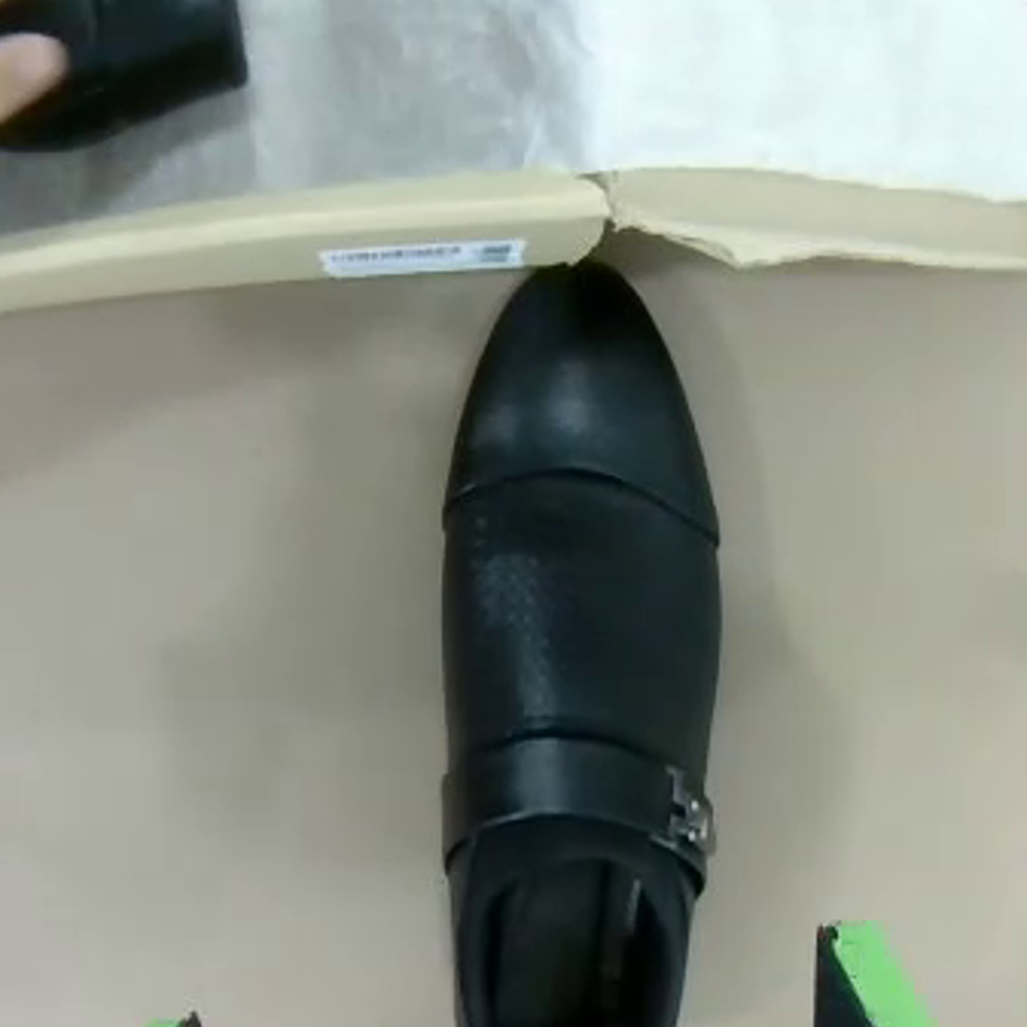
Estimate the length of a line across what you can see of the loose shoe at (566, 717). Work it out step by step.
True size ~ 8.1 cm
Opposite edges: (446, 717), (711, 717)
Size in pixels = 711 - 446 = 265 px
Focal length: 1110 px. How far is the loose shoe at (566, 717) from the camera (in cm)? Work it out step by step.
Distance from the camera = focal length * true size / size in pixels = 1110 * 8.1 / 265 = 33.9 cm
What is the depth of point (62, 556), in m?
0.367
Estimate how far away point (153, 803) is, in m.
0.391
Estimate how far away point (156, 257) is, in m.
0.230
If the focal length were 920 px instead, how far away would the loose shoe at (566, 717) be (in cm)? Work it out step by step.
Distance from the camera = focal length * true size / size in pixels = 920 * 8.1 / 265 = 28.1 cm
